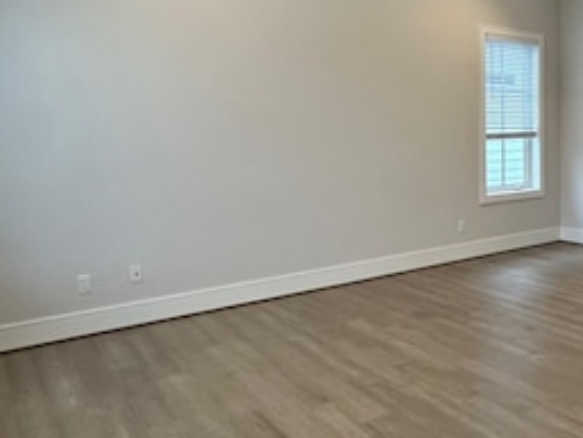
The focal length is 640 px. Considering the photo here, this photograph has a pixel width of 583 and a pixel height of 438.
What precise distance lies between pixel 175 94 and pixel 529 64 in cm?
349

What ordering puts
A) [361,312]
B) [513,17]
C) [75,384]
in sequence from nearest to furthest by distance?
1. [75,384]
2. [361,312]
3. [513,17]

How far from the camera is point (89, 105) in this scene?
4.34 m

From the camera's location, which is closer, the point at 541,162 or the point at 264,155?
the point at 264,155

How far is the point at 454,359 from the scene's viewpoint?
11.2 ft

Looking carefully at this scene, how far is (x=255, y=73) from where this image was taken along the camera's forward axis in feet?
15.5

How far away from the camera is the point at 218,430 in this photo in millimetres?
2983

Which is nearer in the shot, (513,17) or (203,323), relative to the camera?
(203,323)

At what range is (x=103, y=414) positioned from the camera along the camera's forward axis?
3300 millimetres

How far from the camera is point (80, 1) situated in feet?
13.9

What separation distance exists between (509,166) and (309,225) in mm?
2269

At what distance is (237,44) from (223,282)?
1675mm

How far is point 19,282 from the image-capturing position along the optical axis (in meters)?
4.32

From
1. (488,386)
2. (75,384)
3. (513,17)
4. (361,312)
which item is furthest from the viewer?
(513,17)

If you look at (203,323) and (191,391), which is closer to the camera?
(191,391)

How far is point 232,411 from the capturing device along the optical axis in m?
3.14

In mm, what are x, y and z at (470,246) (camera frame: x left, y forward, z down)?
(-1672, 5796, 254)

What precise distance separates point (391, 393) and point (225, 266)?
200 cm

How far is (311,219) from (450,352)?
5.96 feet

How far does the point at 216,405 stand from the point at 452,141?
3.30 m

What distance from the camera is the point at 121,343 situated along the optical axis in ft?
14.0

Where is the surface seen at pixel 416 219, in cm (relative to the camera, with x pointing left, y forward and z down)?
(-110, 549, 0)

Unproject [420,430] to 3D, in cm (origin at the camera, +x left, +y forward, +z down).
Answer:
(-56, 272, 88)
